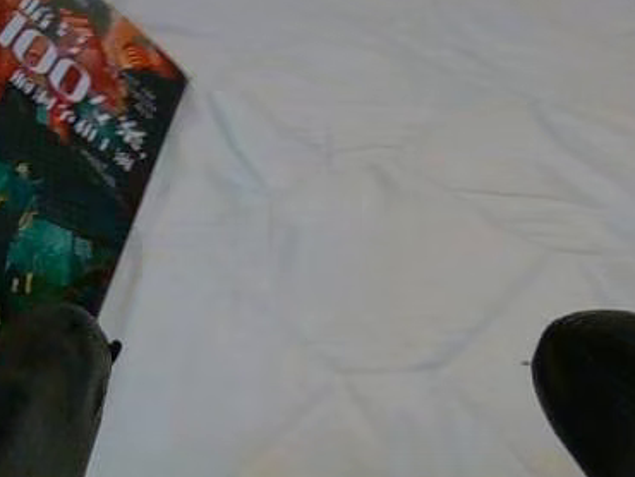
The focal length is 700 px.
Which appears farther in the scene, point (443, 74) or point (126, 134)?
point (443, 74)

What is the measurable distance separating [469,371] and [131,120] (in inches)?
7.63

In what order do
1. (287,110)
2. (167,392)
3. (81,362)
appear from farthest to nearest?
(287,110), (167,392), (81,362)

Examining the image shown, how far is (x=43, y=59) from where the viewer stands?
12.10 inches

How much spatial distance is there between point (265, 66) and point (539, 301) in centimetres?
21.4

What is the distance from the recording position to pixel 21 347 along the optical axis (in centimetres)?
7.9

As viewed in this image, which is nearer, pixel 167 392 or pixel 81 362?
pixel 81 362

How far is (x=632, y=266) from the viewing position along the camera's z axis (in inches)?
12.18

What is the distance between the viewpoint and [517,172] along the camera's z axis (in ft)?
1.156

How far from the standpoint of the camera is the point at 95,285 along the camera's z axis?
0.274 meters

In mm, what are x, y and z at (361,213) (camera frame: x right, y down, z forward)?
(19, -11, 322)

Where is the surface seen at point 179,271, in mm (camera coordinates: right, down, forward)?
(-58, 14, 288)

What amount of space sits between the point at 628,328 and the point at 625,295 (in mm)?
226

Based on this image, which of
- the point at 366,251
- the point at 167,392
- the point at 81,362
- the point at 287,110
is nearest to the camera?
the point at 81,362

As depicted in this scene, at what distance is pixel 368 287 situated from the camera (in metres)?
0.289

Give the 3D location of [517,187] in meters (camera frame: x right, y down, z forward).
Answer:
(0.095, -0.024, 0.344)

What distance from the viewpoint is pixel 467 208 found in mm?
330

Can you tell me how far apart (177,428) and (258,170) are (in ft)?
0.469

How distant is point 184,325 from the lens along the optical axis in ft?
0.878

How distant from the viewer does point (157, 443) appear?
0.236 meters

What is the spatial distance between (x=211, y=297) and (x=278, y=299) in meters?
0.027

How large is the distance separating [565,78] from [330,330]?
0.244m

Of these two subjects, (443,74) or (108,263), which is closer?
(108,263)
